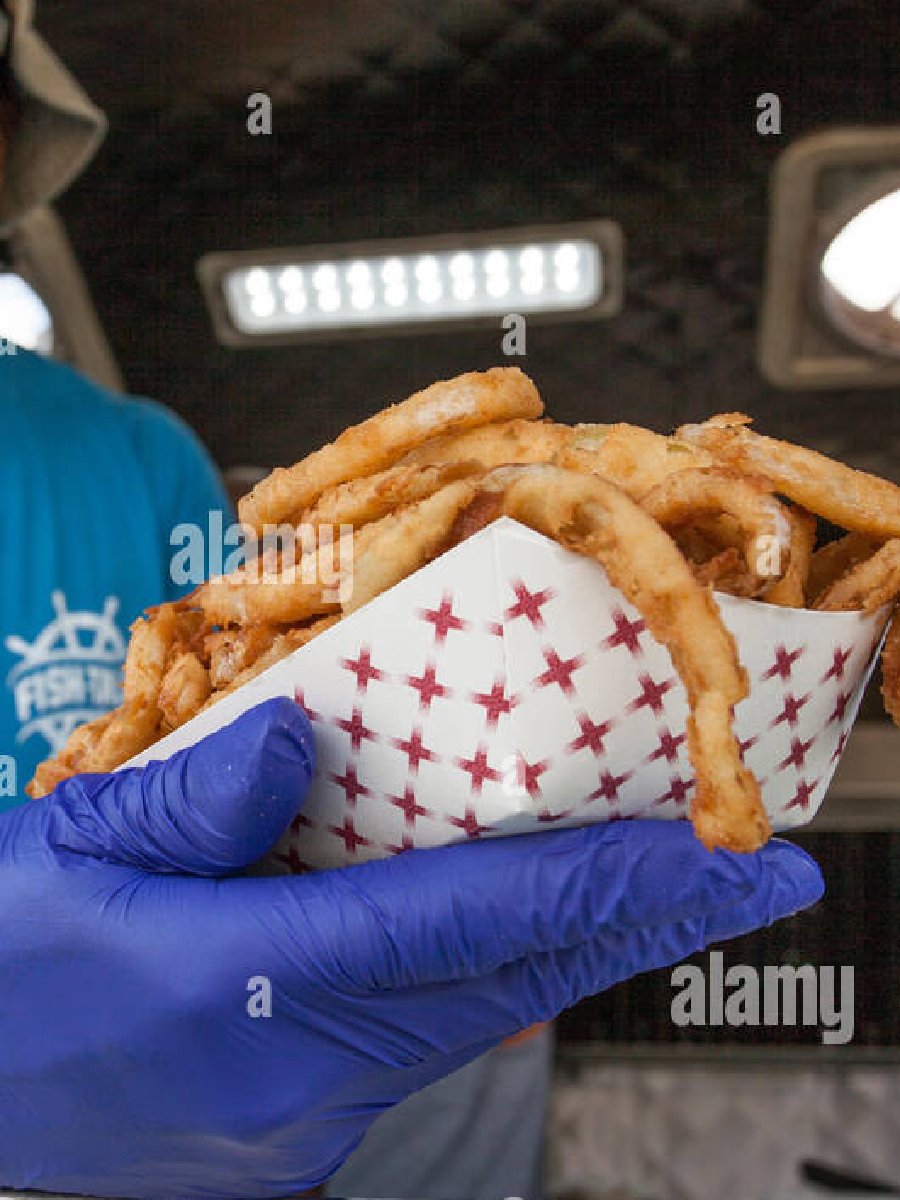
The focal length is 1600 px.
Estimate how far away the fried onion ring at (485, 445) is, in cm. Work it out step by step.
Opposite edges: (401, 459), (571, 439)
Real span ≈ 4.0 cm
Span in the image = √((571 - 401)² + (459 - 439)²) = 171 px
Distance = focal length · real span / span in the image = 1600 · 4.0 / 171 = 37.4 cm
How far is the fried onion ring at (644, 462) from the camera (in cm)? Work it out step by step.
Opposite edges: (556, 456), (712, 462)
Real span ≈ 3.5 cm
Span in the image = √((712 - 556)² + (462 - 456)²) = 156 px
Distance = focal length · real span / span in the image = 1600 · 3.5 / 156 = 35.9 cm
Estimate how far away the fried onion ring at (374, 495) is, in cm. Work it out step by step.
Opposite edges: (300, 523), (466, 466)
Real span ≈ 4.1 cm
Span in the image = √((466 - 300)² + (523 - 466)²) = 176 px
Distance = focal length · real span / span in the image = 1600 · 4.1 / 176 = 37.3 cm
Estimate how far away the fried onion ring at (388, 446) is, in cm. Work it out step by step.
Opposite edges: (237, 506), (533, 382)
Real span ≈ 7.5 cm
Span in the image = √((533 - 237)² + (506 - 382)²) = 321 px
Distance = focal length · real span / span in the image = 1600 · 7.5 / 321 = 37.4 cm
